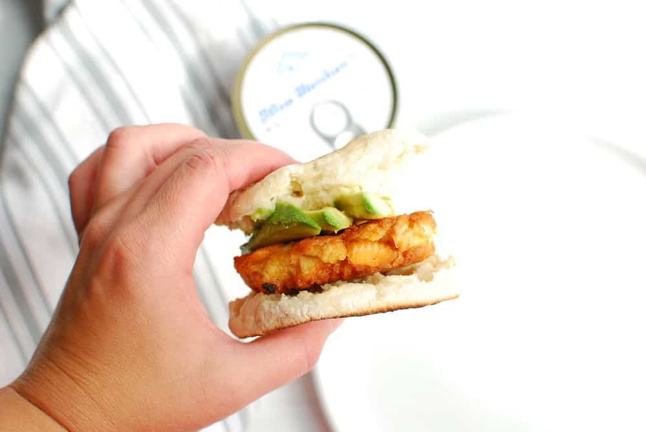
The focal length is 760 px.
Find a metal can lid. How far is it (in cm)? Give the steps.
Position in the image: (313, 90)
Opposite edges: (232, 100), (395, 81)
Span in pixels = sqrt((395 - 232)^2 + (100 - 81)^2) = 164 px
True span: about 9.0 cm
Depth = focal length * true span / span in pixels = 760 * 9.0 / 164 = 41.7 cm
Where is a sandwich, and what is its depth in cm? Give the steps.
Position in the image: (336, 237)
Opposite edges: (229, 305), (427, 185)
Span in pixels = sqrt((427 - 229)^2 + (305 - 185)^2) = 232 px
True span: about 9.1 cm
Depth = focal length * true span / span in pixels = 760 * 9.1 / 232 = 29.8 cm
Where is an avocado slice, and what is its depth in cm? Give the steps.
Position in the image: (282, 228)
Opposite edges: (240, 247), (311, 217)
Span in pixels = sqrt((311 - 240)^2 + (247 - 217)^2) = 77 px
True span: about 3.1 cm
Depth = focal length * true span / span in pixels = 760 * 3.1 / 77 = 30.6 cm
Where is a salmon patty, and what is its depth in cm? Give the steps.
Position in the image: (338, 254)
Opposite edges: (241, 276), (433, 233)
Span in pixels = sqrt((433 - 241)^2 + (276 - 233)^2) = 197 px
True span: about 7.6 cm
Depth = focal length * true span / span in pixels = 760 * 7.6 / 197 = 29.3 cm
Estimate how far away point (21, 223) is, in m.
0.433
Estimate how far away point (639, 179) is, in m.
0.400
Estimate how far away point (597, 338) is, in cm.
39.0
